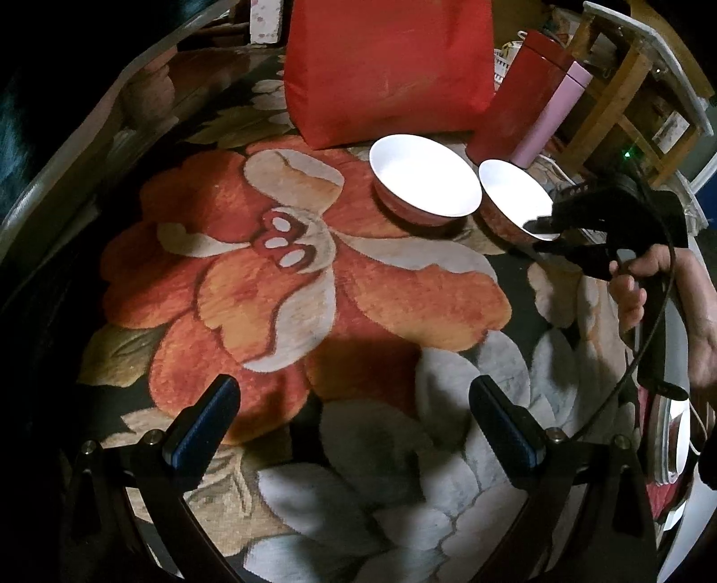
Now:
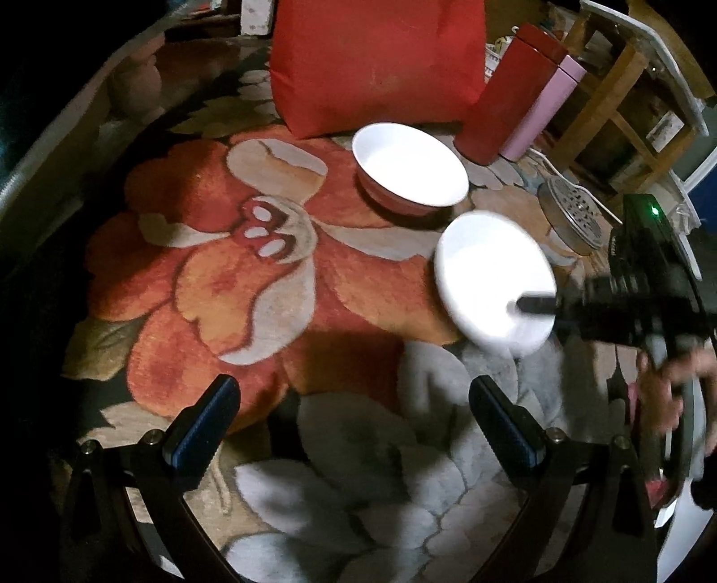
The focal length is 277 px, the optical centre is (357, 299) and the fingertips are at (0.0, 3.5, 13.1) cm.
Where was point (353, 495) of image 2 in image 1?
[370, 497]
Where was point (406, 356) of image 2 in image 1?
[423, 363]
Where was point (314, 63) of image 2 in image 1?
[326, 73]
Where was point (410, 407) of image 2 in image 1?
[425, 412]
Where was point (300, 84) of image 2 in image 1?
[313, 95]
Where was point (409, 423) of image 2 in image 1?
[425, 428]
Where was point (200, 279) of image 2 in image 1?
[222, 289]
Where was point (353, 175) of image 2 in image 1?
[369, 186]
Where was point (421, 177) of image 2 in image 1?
[437, 187]
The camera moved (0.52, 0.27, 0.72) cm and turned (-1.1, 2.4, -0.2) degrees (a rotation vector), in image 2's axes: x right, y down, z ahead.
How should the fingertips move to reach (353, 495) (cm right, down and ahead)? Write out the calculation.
In image 1: (370, 497)
Lens distortion: too large to triangulate
Estimated depth: about 15.4 cm
Right of the camera: about -0.3 cm
Down from the camera: about 13.3 cm
Offset = (right, down, depth) - fingertips = (-0.3, 13.3, 15.4) - (0.0, 3.5, 13.1) = (-0.3, 9.8, 2.3) cm
Would closing now pinch that exact spot? no
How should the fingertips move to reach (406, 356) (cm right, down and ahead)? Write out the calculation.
In image 1: (423, 363)
Lens distortion: small
With the camera's turn undone = (423, 363) rotated by (1.1, -2.4, 0.2) degrees = (410, 357)
Parallax in x = 410 - 406 = 4 px, too small to triangulate
Estimated depth: about 20.2 cm
Right of the camera = (x - centre x) * depth / focal length = (406 - 357) * 20.2 / 277 = 3.6 cm
Down from the camera = (y - centre y) * depth / focal length = (356 - 299) * 20.2 / 277 = 4.2 cm
Offset = (right, down, depth) - fingertips = (3.6, 4.2, 20.2) - (0.0, 3.5, 13.1) = (3.6, 0.7, 7.1) cm
Would closing now pinch that exact spot? no
